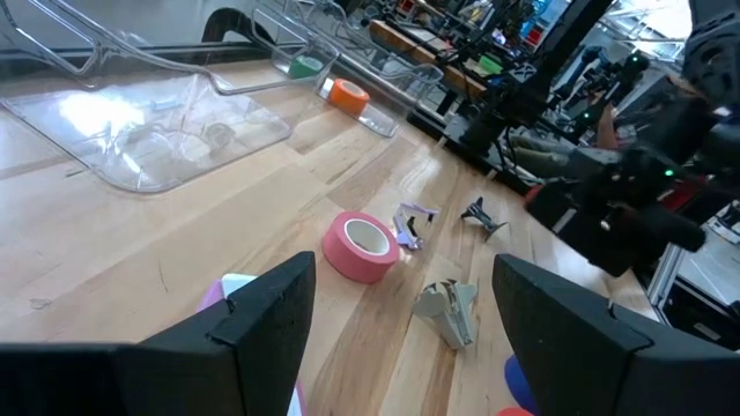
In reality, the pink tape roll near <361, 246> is 2.3 in wide.
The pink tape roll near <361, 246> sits 12.7 in from the camera.
